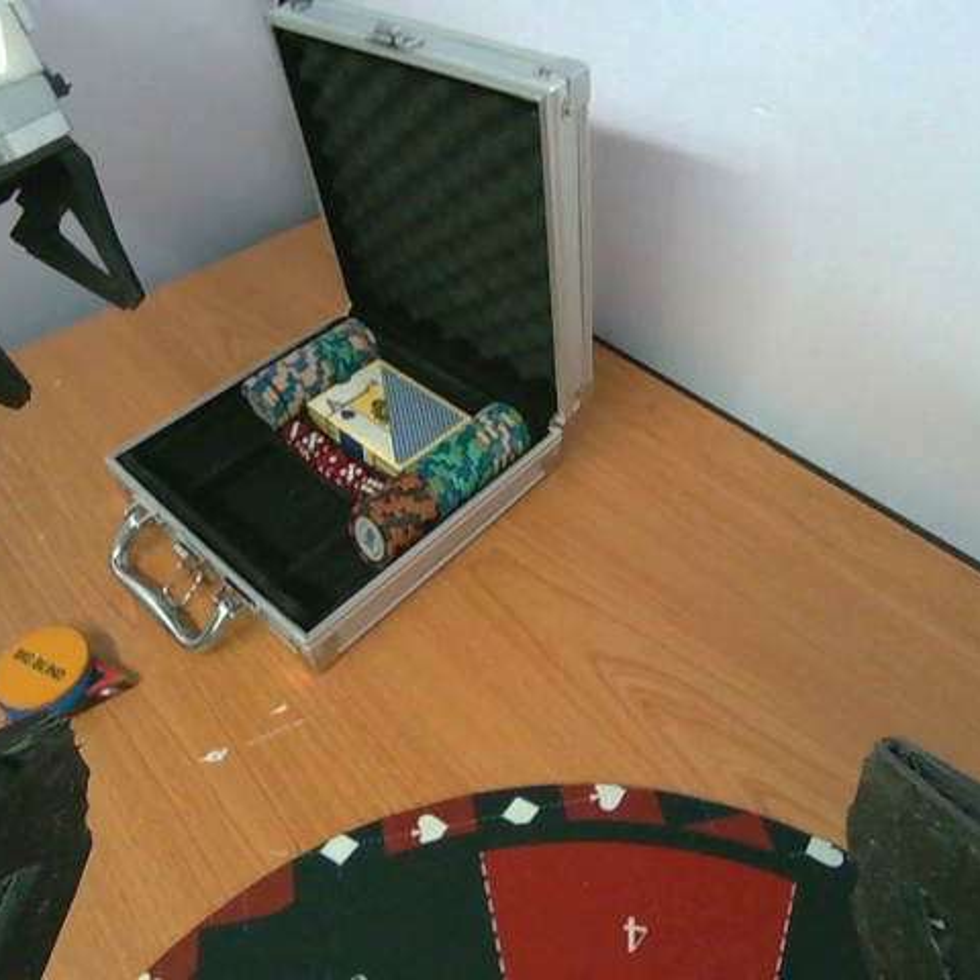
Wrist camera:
Question: If we only count the gripper's forward direction, how far is the case handle at pixel x=154, y=597 from the fingertips? Tell me briefly.
Answer: 300 mm.

Question: Is the target, the case handle at pixel x=154, y=597, left or right of where the fingers are? Tell me briefly.
Answer: I'm going with left.

